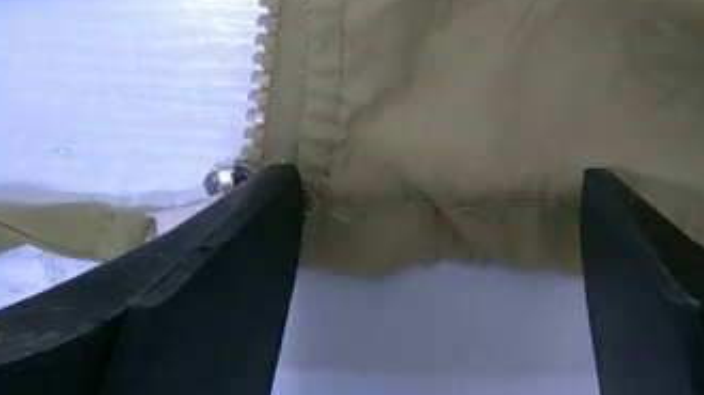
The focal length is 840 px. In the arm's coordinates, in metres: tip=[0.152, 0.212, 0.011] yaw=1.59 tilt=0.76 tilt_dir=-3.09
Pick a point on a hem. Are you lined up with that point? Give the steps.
Hem: pixel (474, 227)
Going straight down, the gripper lands at: (438, 188)
Error right in the image ~ 0.007 m
Error up in the image ~ -0.007 m
Image right, in the arm's axes = (cos(yaw), sin(yaw)) = (cos(1.59), sin(1.59)) = (-0.019, 1.000)
Image up, in the arm's axes = (-sin(yaw), cos(yaw)) = (-1.000, -0.019)
Move = error right * image right + error up * image up = 0.007 * (-0.019, 1.000) + (-0.007) * (-1.000, -0.019) = (0.007, 0.007) m
Goal = tip + move = (0.152, 0.212) + (0.007, 0.007) = (0.159, 0.219) m
Distance to move = sqrt(0.007**2 + 0.007**2) = 0.010 m
Lined up (within 0.02 m)? 0.010 < 0.02, so yes
